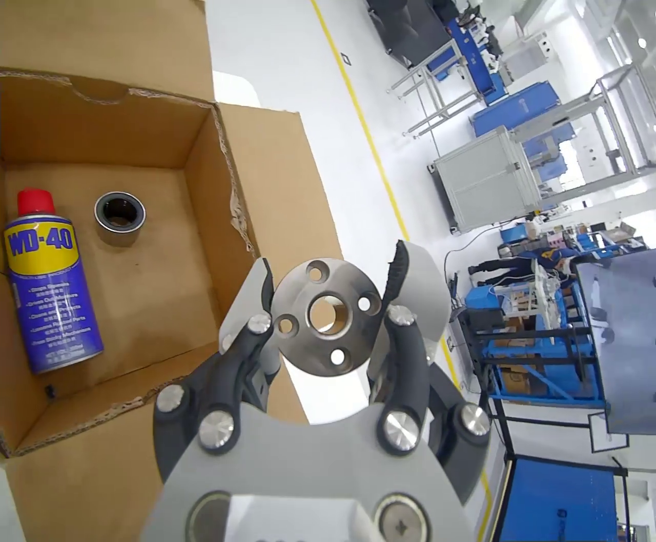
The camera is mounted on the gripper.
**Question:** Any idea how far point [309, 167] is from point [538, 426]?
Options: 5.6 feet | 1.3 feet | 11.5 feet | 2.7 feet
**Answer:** 11.5 feet

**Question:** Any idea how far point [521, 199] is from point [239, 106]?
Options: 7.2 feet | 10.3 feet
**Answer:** 10.3 feet

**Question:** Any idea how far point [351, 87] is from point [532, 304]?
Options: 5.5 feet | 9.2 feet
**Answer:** 9.2 feet

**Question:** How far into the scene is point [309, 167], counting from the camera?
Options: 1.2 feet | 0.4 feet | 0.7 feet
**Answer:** 1.2 feet

